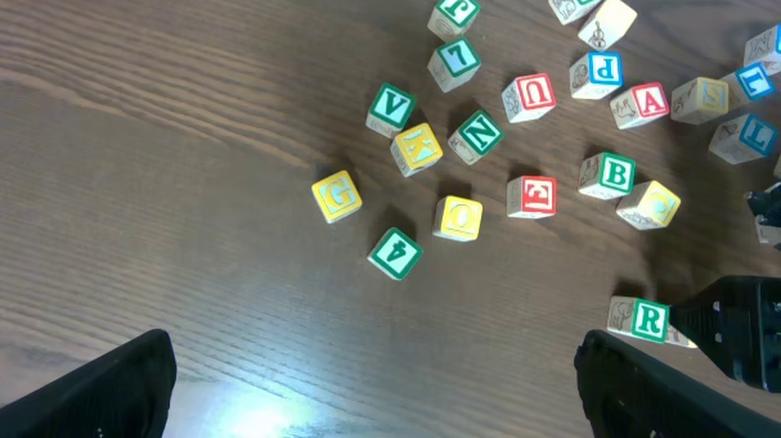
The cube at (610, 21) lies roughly 40 centimeters from the fingertips.
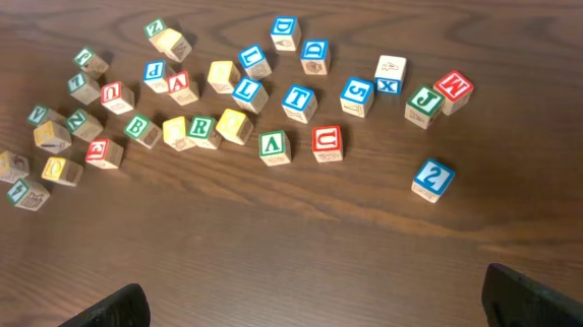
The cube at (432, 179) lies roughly 27 centimeters from the fingertips.
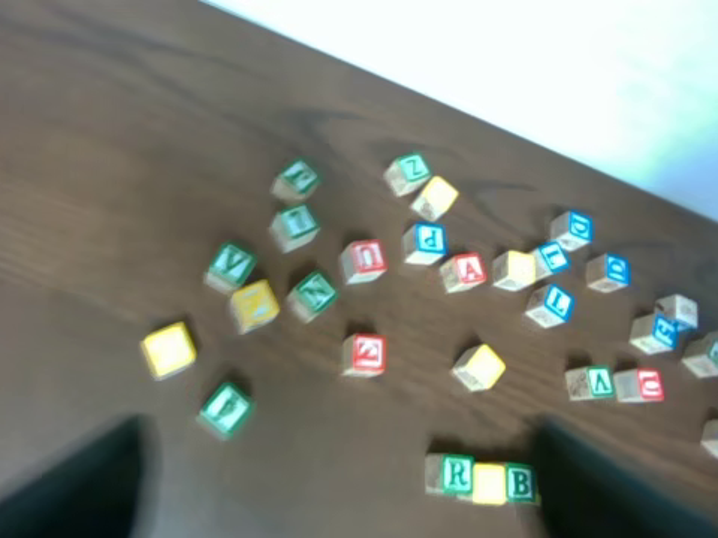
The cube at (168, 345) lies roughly 30 centimeters from the fingertips.
